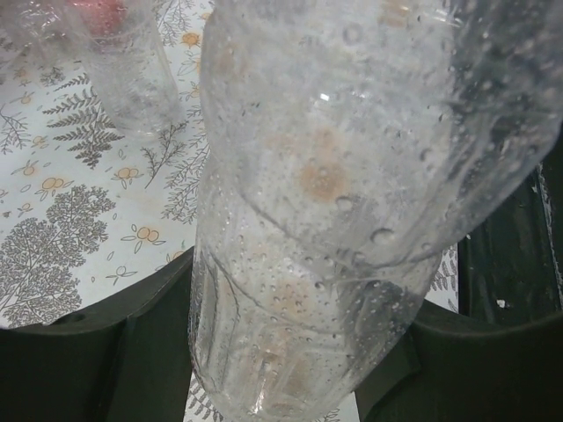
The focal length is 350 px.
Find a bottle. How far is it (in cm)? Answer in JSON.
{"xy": [116, 37], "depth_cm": 22.7}
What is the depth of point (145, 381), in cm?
8.1
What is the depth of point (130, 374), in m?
0.073
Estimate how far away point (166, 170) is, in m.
0.286
